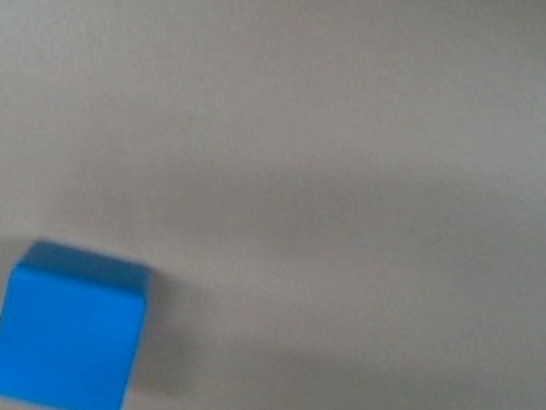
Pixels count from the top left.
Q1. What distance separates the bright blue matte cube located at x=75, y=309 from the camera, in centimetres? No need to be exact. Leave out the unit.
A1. 28

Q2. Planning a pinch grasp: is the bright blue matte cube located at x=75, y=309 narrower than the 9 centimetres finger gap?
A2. yes

